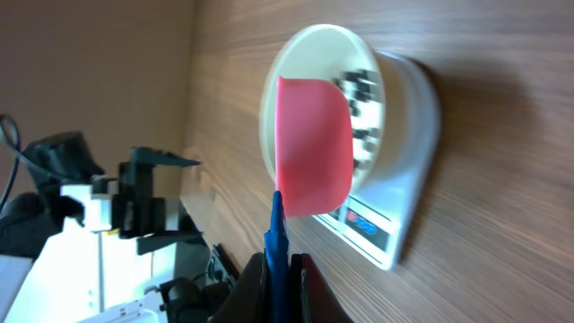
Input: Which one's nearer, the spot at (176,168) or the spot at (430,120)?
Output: The spot at (430,120)
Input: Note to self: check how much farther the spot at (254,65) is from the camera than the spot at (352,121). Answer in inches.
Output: Approx. 10.5 in
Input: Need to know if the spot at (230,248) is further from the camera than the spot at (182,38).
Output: No
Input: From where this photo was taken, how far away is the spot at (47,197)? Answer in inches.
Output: Approx. 14.8 in
